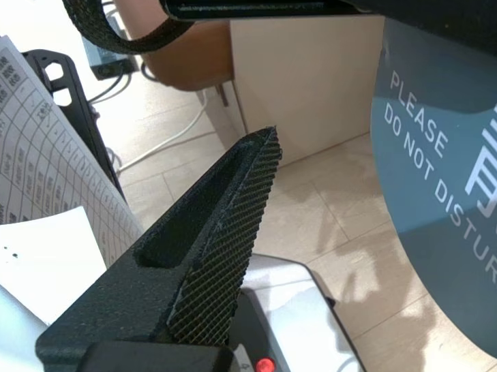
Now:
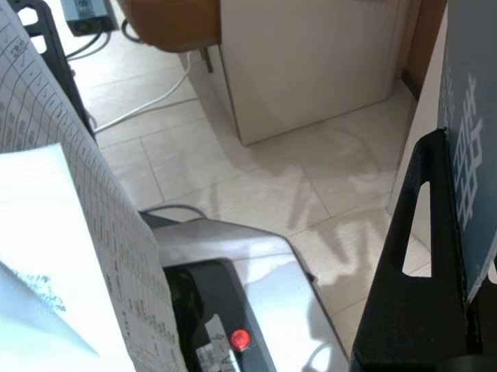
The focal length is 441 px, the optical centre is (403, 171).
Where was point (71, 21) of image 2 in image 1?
[94, 66]
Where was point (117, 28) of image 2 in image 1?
[137, 69]
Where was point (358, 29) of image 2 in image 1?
[365, 54]
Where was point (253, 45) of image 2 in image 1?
[265, 77]
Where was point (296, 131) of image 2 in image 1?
[311, 157]
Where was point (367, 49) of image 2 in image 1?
[375, 72]
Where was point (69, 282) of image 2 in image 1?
hidden
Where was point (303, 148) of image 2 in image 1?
[318, 173]
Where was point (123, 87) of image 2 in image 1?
[145, 125]
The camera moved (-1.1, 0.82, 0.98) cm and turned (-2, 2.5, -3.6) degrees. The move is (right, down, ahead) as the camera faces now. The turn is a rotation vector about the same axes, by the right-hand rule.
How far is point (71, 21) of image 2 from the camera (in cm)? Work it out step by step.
Same point in image 1: (94, 66)
Lens distortion: small
Corrected for the turn = (94, 66) rotated by (2, -2.5, 3.6) degrees = (69, 25)
Shift in y = 25 - 21 = 4 px, too small to triangulate
Depth ≈ 117.6 cm
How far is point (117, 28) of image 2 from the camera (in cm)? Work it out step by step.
Same point in image 1: (137, 69)
Lens distortion: small
Corrected for the turn = (137, 69) rotated by (2, -2.5, 3.6) degrees = (115, 32)
Shift in y = 32 - 28 = 4 px, too small to triangulate
Depth ≈ 123.0 cm
